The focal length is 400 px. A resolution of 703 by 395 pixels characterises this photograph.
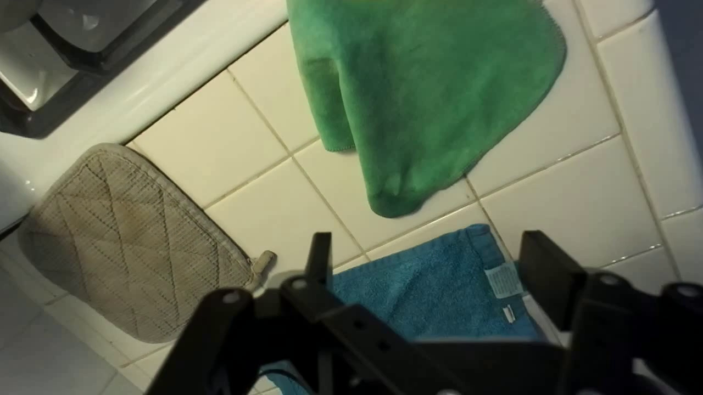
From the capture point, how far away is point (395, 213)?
33.4cm

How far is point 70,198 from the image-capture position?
37.2cm

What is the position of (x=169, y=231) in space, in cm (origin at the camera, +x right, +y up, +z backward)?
(-17.3, -2.9, -37.7)

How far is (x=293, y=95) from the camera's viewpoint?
1.022ft

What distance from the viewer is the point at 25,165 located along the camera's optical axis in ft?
1.260

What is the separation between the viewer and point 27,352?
44.5 cm

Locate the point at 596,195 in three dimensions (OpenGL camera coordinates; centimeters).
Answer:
(18.9, 0.4, -31.5)

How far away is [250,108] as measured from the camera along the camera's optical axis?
32.2cm

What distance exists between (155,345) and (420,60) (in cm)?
44.1

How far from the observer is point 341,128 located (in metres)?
0.296

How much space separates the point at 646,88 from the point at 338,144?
21.5 centimetres

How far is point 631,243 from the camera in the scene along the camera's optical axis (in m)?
0.331

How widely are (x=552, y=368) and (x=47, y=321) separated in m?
0.568

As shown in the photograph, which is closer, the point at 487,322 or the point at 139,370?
the point at 487,322

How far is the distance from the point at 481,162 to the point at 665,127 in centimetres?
12.6

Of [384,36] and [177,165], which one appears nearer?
[384,36]

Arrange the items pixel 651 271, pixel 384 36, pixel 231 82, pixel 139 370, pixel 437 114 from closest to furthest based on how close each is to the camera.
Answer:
pixel 384 36
pixel 437 114
pixel 231 82
pixel 651 271
pixel 139 370

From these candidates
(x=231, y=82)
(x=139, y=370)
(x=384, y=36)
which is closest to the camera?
(x=384, y=36)

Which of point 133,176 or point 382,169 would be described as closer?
point 382,169

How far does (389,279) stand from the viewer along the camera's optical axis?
1.215 feet

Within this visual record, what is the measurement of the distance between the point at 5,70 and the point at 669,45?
518 millimetres

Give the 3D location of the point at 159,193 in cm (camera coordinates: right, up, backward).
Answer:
(-17.4, 0.6, -36.0)

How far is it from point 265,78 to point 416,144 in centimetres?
12.6
